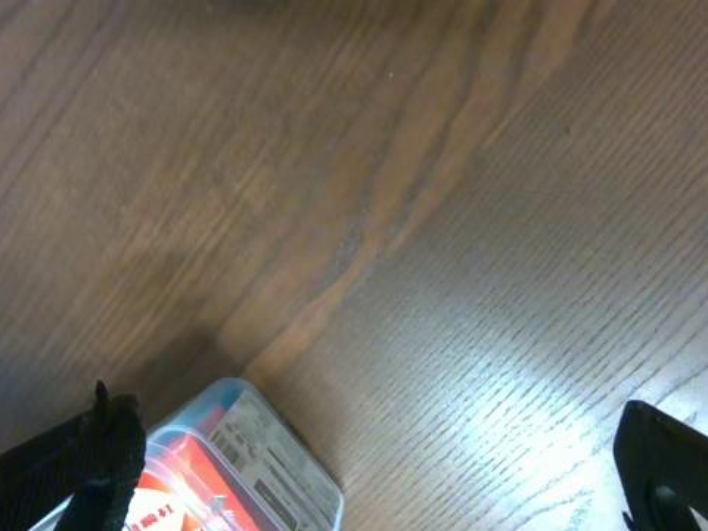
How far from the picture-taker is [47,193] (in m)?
0.29

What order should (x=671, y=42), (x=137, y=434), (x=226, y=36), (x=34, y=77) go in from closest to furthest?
(x=137, y=434) → (x=671, y=42) → (x=226, y=36) → (x=34, y=77)

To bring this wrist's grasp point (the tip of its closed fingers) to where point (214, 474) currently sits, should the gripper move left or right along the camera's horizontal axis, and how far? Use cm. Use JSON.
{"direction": "left", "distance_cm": 7.0}

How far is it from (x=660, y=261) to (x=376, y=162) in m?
0.15

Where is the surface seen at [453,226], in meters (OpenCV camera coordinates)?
(0.053, -0.021, 0.251)

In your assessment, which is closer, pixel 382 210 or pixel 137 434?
pixel 137 434

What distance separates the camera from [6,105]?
0.914 ft

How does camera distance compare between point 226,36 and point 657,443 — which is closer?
point 657,443

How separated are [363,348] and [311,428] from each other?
0.06m

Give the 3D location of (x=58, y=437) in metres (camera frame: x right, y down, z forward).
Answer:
(-0.045, 0.026, 0.075)

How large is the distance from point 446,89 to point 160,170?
162mm

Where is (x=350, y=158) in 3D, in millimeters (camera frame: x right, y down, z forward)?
(-2, -56, 252)

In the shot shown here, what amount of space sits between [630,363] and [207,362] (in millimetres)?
241

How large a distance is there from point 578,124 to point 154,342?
0.879 feet

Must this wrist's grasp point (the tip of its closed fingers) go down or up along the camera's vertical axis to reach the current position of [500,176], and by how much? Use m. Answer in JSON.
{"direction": "up", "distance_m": 0.080}

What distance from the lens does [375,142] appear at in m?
0.25

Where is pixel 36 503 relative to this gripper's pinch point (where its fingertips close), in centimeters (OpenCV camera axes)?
(-5.0, -0.1, -2.6)

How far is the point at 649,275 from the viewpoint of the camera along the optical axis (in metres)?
0.24

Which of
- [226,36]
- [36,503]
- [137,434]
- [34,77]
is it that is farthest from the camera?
[34,77]

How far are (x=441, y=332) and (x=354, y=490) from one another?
117 millimetres

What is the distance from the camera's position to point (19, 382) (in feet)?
1.05

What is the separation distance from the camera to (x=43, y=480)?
0.231 feet

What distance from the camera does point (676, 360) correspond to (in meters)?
0.24

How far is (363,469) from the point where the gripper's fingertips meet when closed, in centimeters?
21.6

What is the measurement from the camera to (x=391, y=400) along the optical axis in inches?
10.94

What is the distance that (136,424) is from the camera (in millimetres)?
97

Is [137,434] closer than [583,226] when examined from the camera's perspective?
Yes
